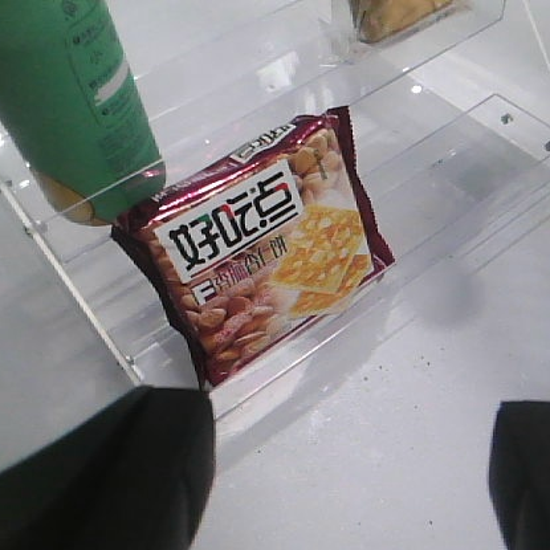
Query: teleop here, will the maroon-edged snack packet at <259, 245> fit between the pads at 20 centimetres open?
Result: yes
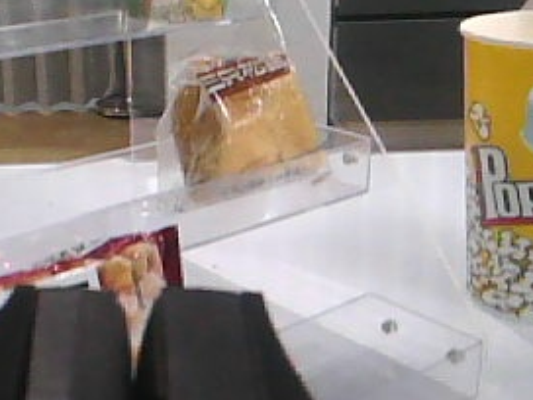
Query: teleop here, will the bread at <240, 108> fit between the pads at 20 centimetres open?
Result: yes
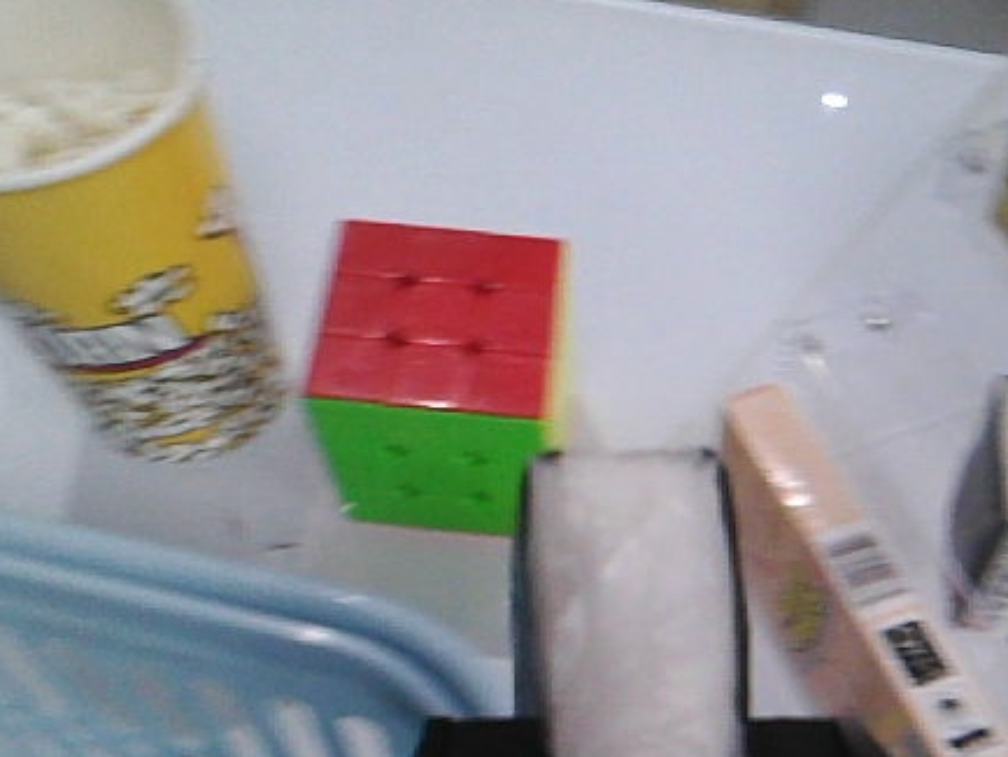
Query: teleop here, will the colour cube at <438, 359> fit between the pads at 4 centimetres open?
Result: no
